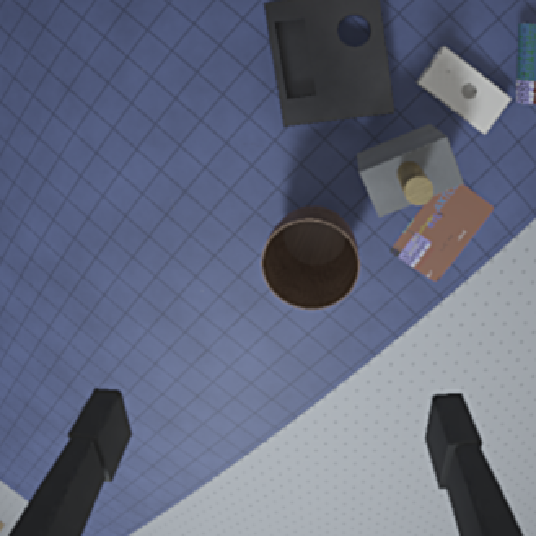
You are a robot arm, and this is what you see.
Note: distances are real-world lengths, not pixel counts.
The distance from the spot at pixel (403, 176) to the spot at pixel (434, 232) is 4.9 inches.
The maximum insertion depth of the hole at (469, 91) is 0.3 inches.
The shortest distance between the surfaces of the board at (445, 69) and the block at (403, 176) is 0.8 inches.
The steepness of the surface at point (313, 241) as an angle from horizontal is 0 deg.
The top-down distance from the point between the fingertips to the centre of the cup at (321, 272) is 1.9 inches.
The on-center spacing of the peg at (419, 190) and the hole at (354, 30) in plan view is 4.2 inches.
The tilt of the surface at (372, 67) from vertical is 90 deg.
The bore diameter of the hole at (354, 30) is 1.0 inches.
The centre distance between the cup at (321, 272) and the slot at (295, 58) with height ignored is 5.9 inches.
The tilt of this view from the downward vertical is 26 deg.
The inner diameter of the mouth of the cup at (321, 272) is 2.8 inches.
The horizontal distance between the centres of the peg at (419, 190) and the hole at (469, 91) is 3.0 inches.
